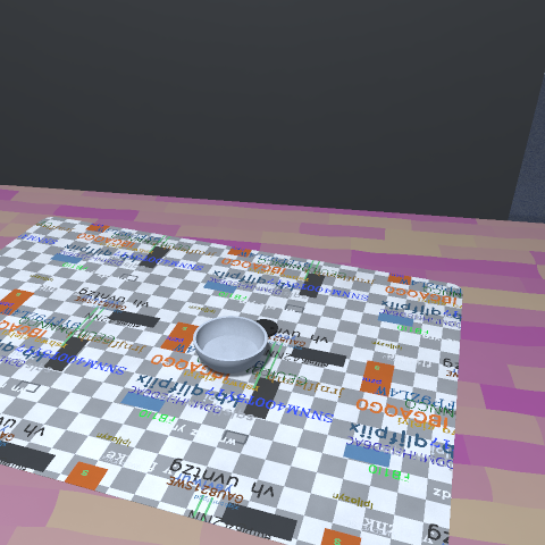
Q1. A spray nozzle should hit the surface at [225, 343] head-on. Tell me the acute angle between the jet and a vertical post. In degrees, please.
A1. About 0°

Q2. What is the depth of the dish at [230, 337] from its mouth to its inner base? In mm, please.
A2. About 16 mm

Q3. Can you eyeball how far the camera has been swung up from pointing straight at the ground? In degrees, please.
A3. About 59°

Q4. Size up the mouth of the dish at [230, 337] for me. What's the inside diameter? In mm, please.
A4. About 60 mm

